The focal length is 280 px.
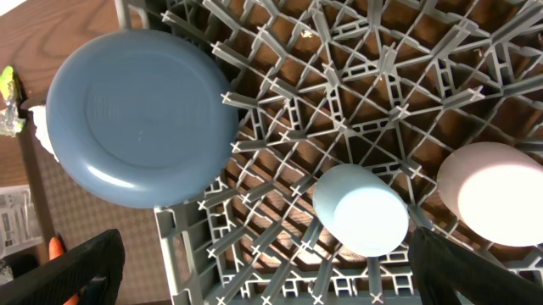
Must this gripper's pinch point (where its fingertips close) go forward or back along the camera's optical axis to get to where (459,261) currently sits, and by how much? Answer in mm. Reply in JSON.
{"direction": "back", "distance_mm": 25}

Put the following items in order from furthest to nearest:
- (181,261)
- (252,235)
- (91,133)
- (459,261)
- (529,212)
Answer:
(252,235) > (181,261) > (91,133) > (529,212) > (459,261)

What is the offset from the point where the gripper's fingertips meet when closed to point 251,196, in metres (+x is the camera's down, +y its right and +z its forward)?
(0.012, -0.018, 0.190)

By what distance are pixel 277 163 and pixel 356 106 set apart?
0.120m

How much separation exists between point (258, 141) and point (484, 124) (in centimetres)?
23.5

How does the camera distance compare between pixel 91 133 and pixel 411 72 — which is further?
pixel 411 72

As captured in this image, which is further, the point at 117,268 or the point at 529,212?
the point at 529,212

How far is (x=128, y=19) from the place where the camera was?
0.317 meters

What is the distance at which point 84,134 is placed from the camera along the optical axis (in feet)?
0.839

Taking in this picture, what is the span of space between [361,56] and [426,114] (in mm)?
96

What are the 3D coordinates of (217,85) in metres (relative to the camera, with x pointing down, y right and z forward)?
(-0.072, -0.057, 0.306)

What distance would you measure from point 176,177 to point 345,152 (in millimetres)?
192

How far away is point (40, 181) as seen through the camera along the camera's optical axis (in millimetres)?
503

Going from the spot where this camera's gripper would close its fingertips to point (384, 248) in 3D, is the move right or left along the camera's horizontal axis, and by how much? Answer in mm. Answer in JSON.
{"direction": "right", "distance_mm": 89}

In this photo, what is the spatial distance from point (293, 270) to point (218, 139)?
19.3 centimetres

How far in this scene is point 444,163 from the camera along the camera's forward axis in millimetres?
258

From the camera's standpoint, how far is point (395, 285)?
0.303 m

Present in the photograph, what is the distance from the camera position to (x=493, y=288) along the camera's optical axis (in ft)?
0.202

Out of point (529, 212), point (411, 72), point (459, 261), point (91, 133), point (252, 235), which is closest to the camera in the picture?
point (459, 261)

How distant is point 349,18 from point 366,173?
0.186 m

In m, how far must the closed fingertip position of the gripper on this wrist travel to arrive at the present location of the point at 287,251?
0.286

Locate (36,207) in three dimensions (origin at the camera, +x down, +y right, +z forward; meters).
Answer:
(0.104, -0.430, 0.504)

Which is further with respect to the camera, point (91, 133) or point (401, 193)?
point (401, 193)

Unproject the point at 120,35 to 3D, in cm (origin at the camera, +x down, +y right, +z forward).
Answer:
(-11.6, -14.8, 27.3)

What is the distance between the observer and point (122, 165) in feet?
0.868

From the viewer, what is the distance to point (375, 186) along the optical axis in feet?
0.699

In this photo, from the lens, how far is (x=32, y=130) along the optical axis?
50.5cm
